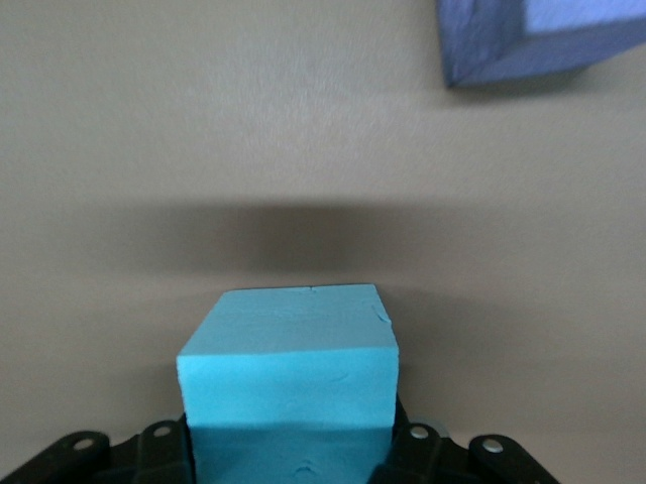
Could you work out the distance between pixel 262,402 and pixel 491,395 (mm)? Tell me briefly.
The vector from pixel 262,402 to pixel 491,395 has a length of 115 millimetres.
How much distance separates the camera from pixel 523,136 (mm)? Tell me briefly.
Measured from the camera, pixel 523,136 is 154 millimetres away.
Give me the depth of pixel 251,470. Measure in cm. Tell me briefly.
In this image, the depth of pixel 251,470 is roughly 11.6 centimetres.
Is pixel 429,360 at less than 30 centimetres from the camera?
Yes.
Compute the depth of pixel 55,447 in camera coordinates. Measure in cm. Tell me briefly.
Pixel 55,447 sits 10.4 centimetres from the camera.
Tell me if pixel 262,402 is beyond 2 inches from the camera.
Yes.
